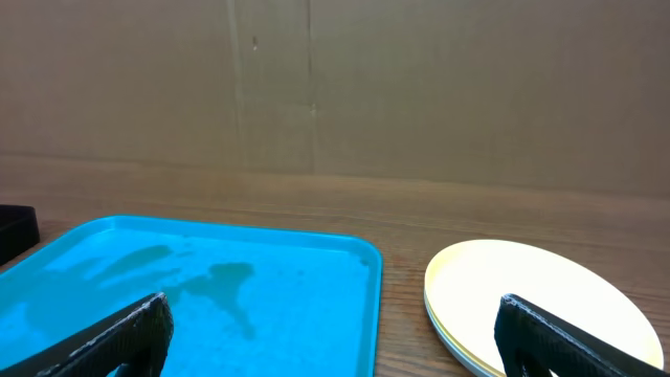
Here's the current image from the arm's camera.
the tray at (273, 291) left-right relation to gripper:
Left.
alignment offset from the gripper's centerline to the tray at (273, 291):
0.06 metres to the left, 0.18 metres down.
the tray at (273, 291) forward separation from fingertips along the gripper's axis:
0.21 metres.
